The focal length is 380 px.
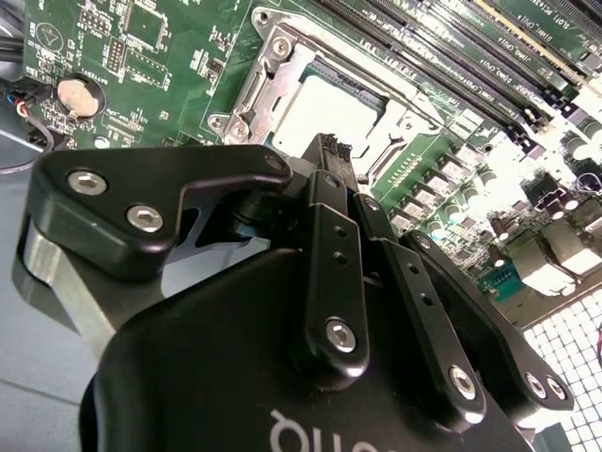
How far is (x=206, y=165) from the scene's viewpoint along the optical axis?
9.9 cm

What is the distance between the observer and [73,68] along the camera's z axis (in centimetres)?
18.5

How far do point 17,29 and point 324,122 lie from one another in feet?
0.534

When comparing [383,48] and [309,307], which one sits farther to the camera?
[383,48]

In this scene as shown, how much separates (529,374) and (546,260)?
0.136 m

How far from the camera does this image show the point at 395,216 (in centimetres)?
21.7

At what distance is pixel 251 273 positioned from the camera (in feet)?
0.269

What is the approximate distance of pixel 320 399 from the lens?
0.210ft

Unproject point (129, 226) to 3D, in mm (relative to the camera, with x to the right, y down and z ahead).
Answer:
(-32, 0, 71)

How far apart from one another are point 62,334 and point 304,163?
0.124m

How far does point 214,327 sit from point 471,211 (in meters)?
0.192

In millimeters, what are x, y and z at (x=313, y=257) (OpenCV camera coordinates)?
(3, 7, 85)

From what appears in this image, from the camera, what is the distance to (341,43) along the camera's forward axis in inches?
6.47

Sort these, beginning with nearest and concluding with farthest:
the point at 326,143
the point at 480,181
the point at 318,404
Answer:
1. the point at 318,404
2. the point at 326,143
3. the point at 480,181

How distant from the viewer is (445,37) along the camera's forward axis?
158 millimetres

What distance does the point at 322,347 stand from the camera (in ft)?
0.212

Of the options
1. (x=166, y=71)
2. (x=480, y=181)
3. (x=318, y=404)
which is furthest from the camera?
(x=480, y=181)

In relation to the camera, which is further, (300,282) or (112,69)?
(112,69)

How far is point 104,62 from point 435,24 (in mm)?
155

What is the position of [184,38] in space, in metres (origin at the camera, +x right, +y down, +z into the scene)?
(-0.053, -0.086, 0.171)

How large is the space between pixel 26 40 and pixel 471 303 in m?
0.225

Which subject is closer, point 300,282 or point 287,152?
point 300,282

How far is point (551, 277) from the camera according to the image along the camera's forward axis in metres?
0.204
